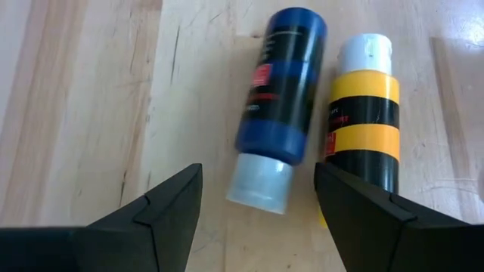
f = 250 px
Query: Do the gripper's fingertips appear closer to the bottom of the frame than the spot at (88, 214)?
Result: no
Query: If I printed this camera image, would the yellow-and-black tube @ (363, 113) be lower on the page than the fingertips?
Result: no
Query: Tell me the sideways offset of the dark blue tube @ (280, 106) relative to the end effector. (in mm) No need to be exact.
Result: right by 7 mm
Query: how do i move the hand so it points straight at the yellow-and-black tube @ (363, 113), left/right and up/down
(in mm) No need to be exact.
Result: right by 45 mm, up by 26 mm
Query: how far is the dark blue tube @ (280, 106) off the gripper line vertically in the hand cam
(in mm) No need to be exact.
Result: up by 30 mm
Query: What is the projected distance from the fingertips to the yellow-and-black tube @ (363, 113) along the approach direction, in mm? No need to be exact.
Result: approximately 11 mm
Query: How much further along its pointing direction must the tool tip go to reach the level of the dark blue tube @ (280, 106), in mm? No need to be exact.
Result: approximately 9 mm
